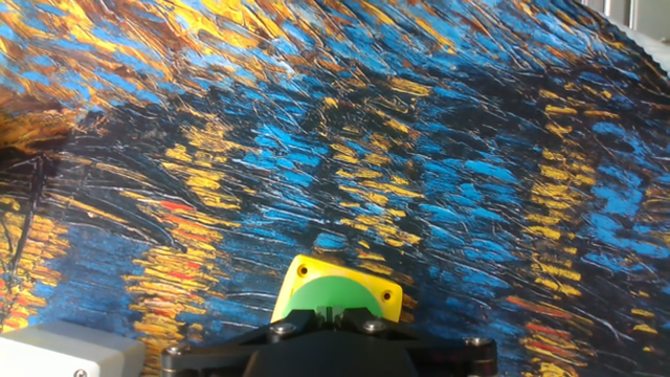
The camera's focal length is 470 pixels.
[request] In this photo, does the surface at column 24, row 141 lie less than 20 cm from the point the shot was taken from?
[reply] Nope.
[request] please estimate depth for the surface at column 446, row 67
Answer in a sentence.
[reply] From the viewpoint of this photo, the surface at column 446, row 67 is 37.5 cm away.
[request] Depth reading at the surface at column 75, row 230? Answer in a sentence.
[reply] The camera sees the surface at column 75, row 230 at a depth of 35.3 cm.
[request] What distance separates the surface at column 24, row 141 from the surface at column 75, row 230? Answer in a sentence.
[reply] Measured in 3D, the distance from the surface at column 24, row 141 to the surface at column 75, row 230 is 8.2 cm.
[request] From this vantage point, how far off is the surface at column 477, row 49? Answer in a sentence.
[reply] Looking through the camera, the surface at column 477, row 49 is about 37.8 cm away.
